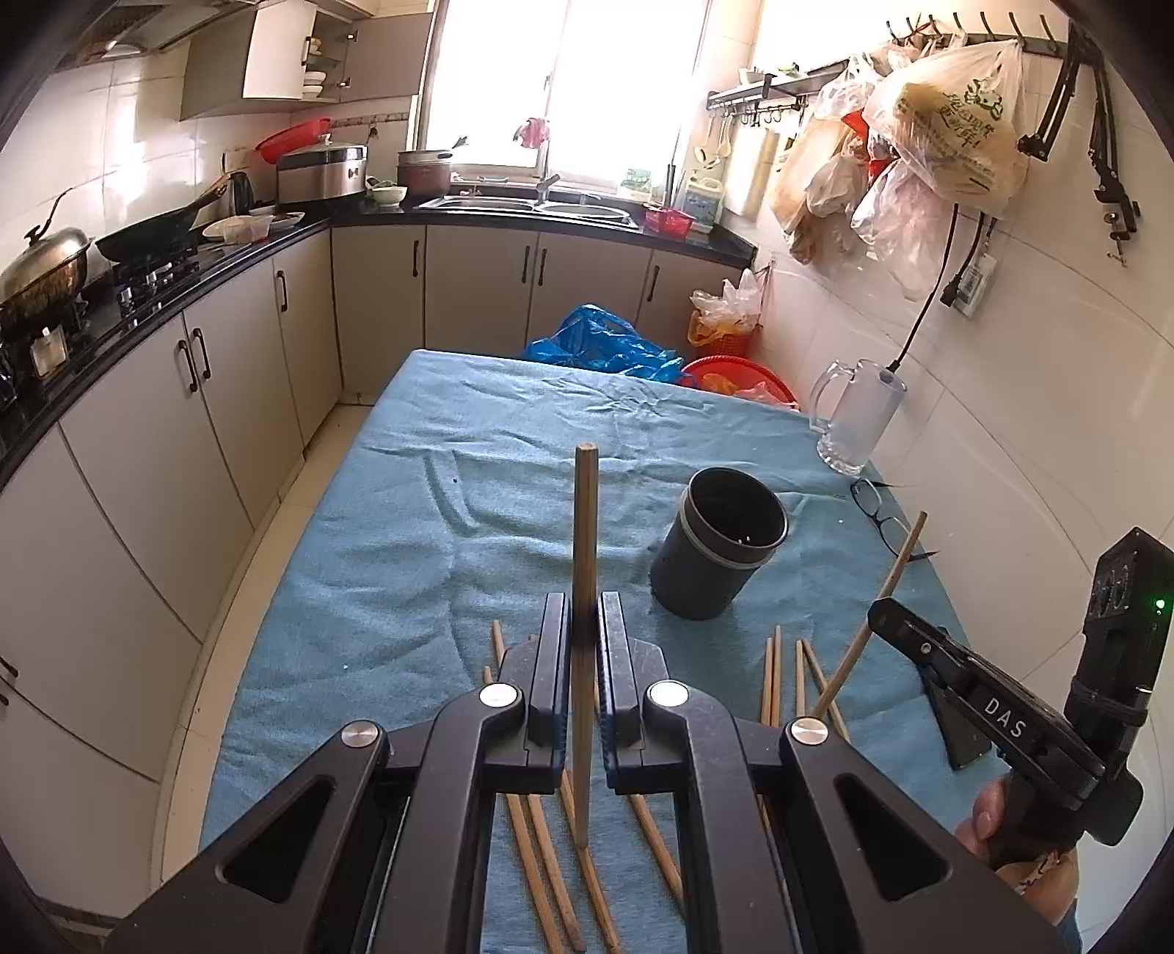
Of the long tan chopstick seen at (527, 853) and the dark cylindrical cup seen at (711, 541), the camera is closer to the long tan chopstick.
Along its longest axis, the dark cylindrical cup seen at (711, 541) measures 0.123 m.
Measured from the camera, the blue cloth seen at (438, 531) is 0.368 m away.
